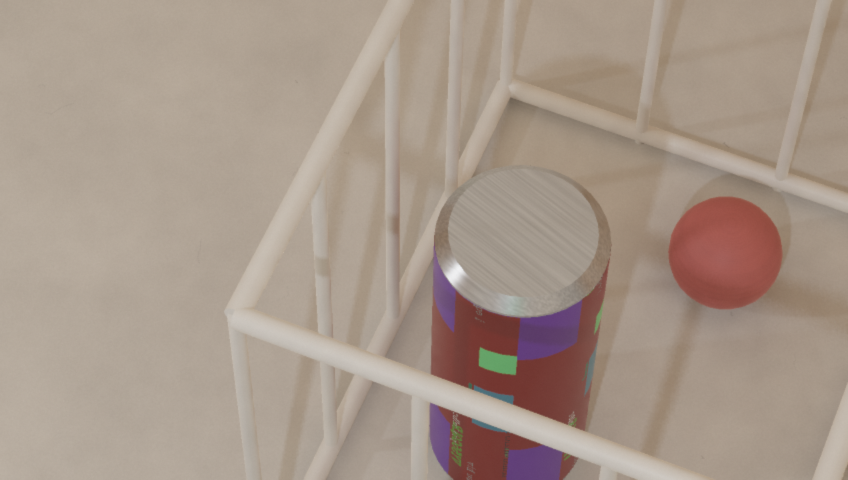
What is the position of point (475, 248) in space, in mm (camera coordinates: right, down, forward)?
(15, 3, 721)

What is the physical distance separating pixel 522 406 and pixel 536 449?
33mm

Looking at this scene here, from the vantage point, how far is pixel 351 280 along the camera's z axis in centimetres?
87.0

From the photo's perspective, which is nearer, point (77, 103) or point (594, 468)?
point (594, 468)

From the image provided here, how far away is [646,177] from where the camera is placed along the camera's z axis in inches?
35.22

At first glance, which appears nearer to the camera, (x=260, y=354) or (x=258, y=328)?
(x=258, y=328)

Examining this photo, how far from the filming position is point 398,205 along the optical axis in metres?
0.792

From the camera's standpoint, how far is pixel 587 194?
734 mm

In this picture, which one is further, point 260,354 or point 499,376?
point 260,354

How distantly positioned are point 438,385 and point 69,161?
297 mm

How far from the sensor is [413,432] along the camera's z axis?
2.180 ft

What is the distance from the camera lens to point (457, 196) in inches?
28.81

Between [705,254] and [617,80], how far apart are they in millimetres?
106

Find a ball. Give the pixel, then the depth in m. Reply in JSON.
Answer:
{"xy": [725, 252], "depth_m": 0.835}

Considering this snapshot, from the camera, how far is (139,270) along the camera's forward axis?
0.872m

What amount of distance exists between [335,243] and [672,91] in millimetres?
143

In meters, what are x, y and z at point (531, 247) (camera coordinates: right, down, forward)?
(0.032, 0.002, 0.721)

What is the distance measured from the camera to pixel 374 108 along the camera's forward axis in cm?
91.0
